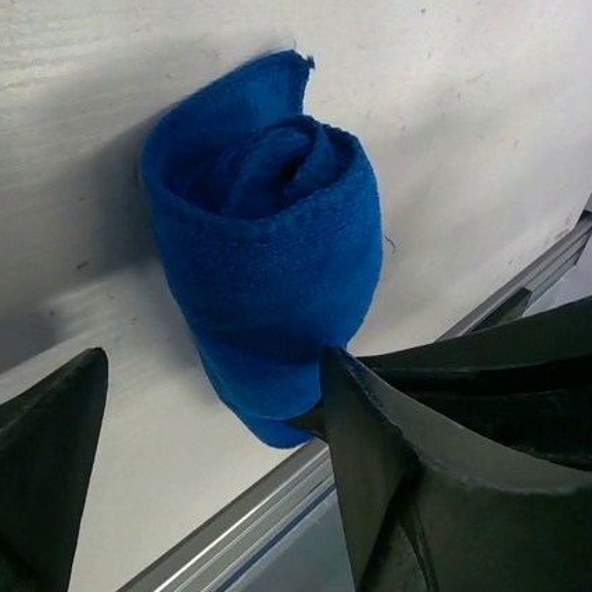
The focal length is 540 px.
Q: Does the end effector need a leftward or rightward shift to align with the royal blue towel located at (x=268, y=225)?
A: Right.
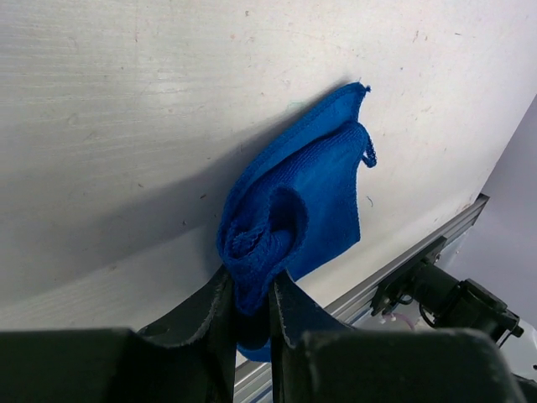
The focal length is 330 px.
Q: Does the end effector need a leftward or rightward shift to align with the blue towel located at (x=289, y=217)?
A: Right.
